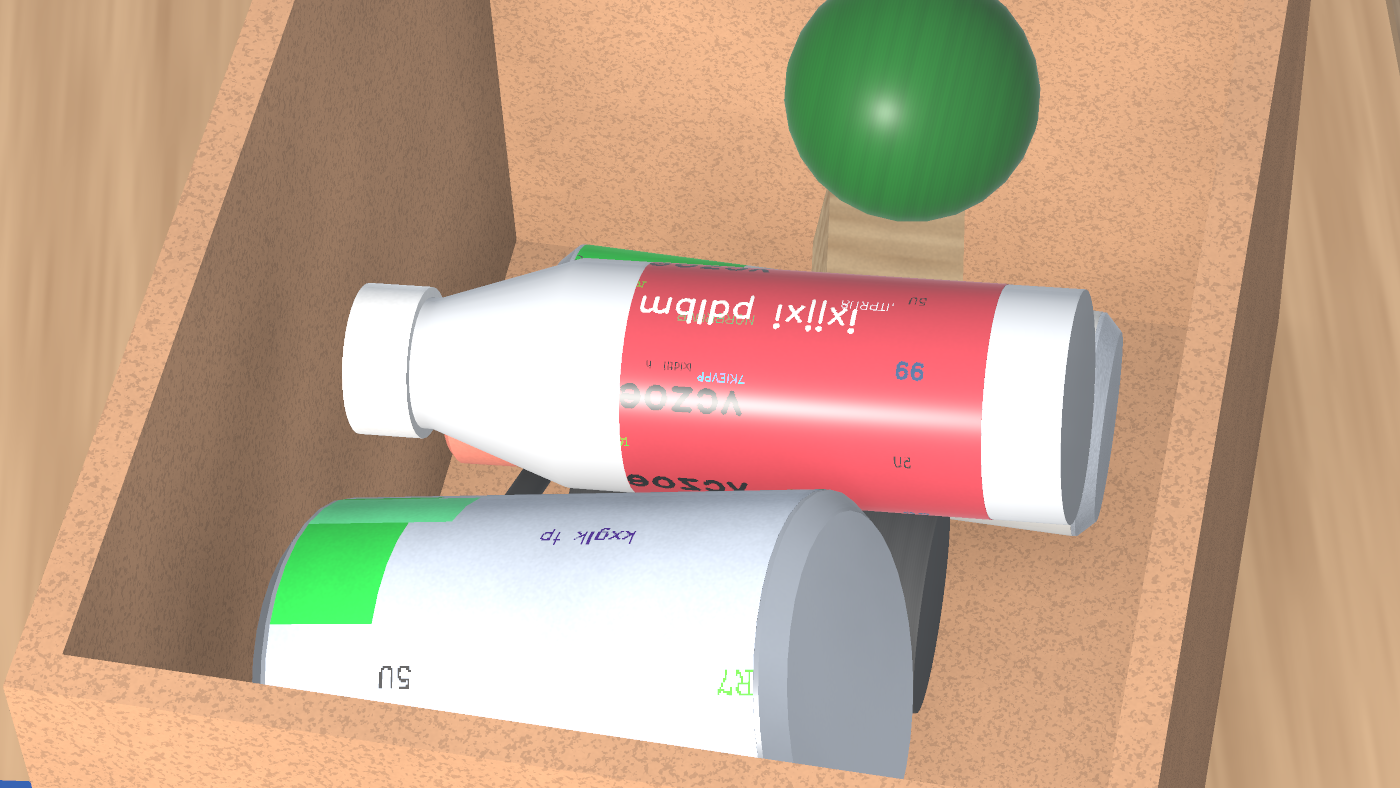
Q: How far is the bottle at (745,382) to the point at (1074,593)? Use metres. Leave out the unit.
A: 0.224
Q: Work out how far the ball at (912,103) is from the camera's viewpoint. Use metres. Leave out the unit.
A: 0.947
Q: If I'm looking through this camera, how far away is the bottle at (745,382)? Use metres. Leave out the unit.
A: 0.829
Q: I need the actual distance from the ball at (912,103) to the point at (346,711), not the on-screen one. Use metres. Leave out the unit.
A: 0.248
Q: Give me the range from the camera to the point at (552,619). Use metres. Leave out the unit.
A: 0.810
